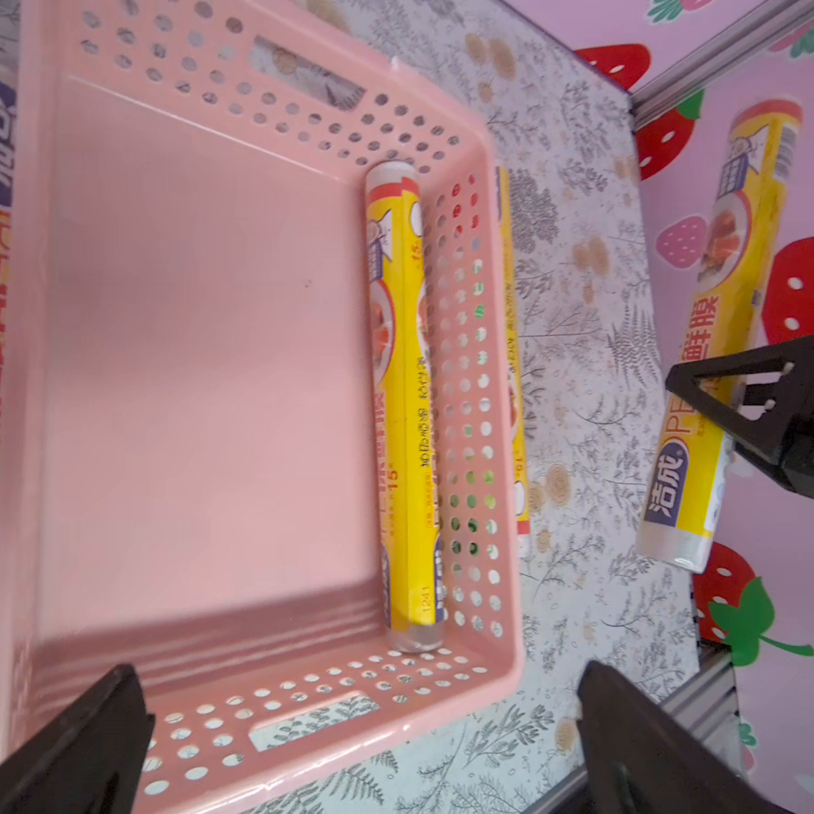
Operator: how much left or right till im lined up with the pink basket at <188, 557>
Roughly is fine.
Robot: 100mm left
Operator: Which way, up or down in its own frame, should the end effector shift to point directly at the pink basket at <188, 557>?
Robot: Down
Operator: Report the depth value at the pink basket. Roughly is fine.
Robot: About 249mm
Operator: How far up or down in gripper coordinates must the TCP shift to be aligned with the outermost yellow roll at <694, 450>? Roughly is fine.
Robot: 61mm down
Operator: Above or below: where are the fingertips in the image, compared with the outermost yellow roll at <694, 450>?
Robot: Below
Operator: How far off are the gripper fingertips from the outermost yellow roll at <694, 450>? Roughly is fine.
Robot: About 287mm
